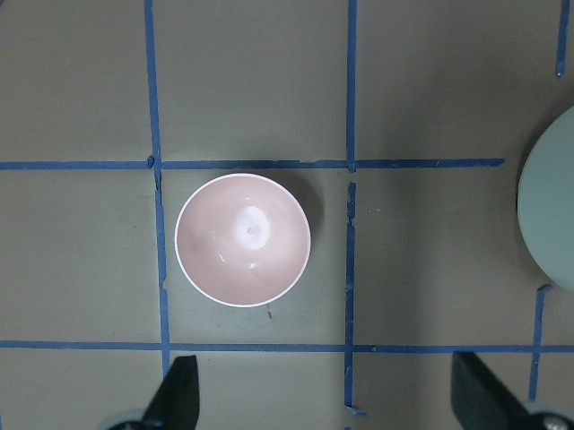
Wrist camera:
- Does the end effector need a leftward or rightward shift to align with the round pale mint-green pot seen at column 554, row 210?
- Right.
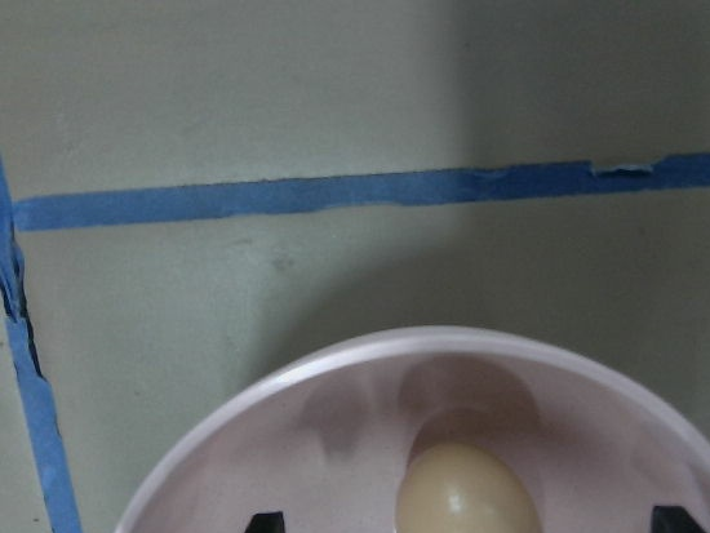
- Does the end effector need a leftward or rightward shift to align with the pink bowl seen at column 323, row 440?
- Left.
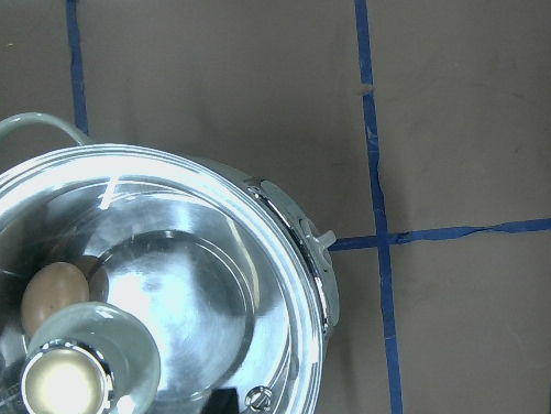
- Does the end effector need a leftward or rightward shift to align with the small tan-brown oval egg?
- Left.
